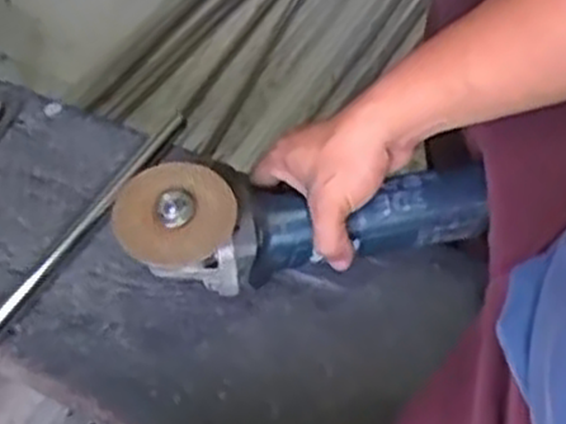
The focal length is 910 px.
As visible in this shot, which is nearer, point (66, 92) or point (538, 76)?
point (538, 76)

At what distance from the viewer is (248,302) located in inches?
28.61

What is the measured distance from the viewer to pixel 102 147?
0.80 meters

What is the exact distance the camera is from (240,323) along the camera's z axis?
0.72 metres

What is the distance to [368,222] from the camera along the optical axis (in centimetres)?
68.9

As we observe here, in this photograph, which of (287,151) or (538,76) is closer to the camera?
(538,76)

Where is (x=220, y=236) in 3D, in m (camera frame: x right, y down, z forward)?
(-0.046, 0.018, 0.663)

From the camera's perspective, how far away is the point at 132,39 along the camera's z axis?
1.40 metres

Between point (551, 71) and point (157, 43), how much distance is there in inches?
36.81

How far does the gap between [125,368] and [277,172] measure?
7.40 inches

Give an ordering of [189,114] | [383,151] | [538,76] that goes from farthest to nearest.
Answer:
[189,114] → [383,151] → [538,76]

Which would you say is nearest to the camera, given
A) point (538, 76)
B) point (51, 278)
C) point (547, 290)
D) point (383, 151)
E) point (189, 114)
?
point (547, 290)

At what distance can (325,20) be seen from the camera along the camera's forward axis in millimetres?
1411

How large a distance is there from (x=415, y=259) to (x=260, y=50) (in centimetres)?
73.1

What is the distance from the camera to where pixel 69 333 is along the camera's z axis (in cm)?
70.3

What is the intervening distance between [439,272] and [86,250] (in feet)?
0.94

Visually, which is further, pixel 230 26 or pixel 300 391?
pixel 230 26

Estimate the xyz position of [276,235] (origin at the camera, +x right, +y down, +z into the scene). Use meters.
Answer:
(-0.005, 0.018, 0.687)

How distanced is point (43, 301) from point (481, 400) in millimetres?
376

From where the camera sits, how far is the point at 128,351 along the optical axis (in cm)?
70.2

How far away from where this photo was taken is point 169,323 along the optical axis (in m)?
0.71

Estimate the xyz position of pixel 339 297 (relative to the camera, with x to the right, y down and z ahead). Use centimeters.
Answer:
(4.4, 6.7, 72.3)

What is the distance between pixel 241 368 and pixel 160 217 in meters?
0.13
